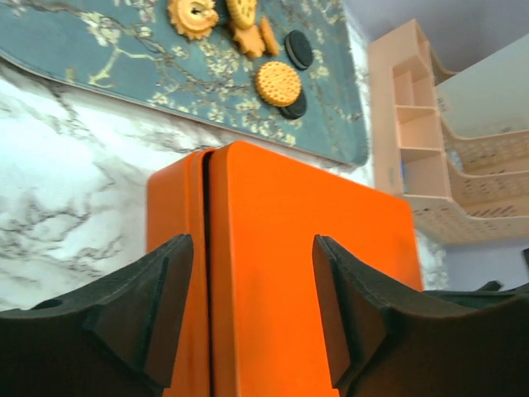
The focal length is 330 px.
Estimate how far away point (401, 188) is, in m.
0.478
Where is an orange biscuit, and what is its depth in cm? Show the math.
Position in the image: (278, 82)
Opposite edges: (261, 66), (294, 100)
Span in the image = √((294 − 261)² + (100 − 66)²) = 47 px
Physical span ≈ 4.7 cm
Distance from the camera = focal length × physical span ÷ span in the image = 330 × 4.7 ÷ 47 = 33.0 cm
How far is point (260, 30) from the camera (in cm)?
33.3
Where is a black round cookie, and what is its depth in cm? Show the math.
Position in the image: (298, 47)
Opposite edges: (290, 32), (307, 67)
Span in the image = √((307 − 290)² + (67 − 32)²) = 39 px
Physical span ≈ 4.4 cm
Distance from the camera = focal length × physical span ÷ span in the image = 330 × 4.4 ÷ 39 = 37.2 cm
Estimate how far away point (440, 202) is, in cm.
48.8
